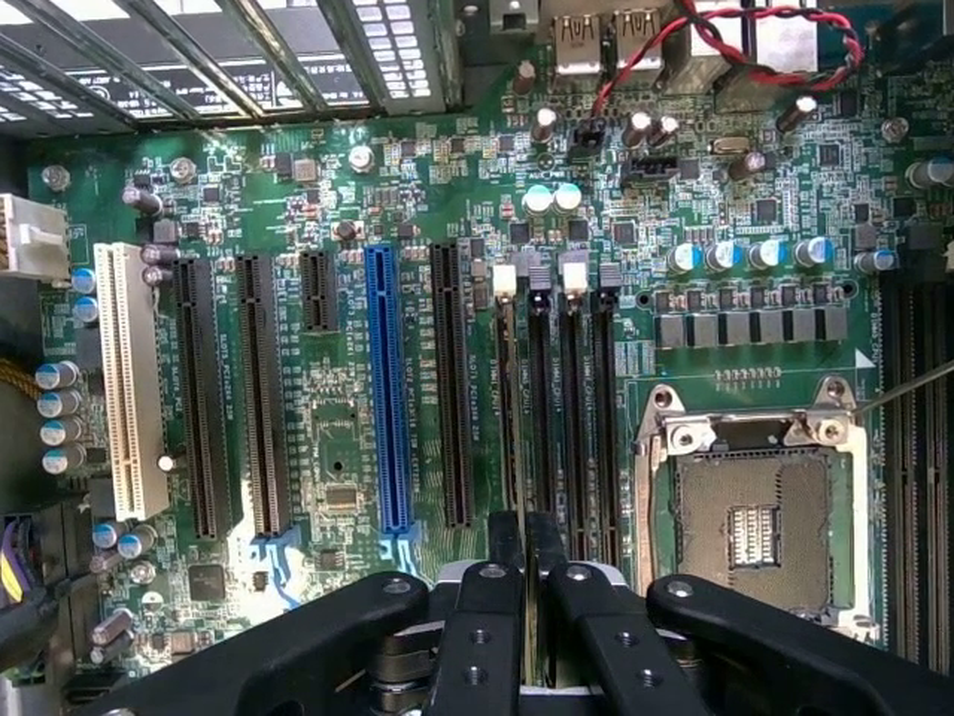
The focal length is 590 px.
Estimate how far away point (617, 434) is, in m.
0.193
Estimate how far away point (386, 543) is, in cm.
18.5
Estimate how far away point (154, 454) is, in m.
0.189
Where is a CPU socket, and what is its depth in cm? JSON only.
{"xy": [756, 521], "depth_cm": 19.3}
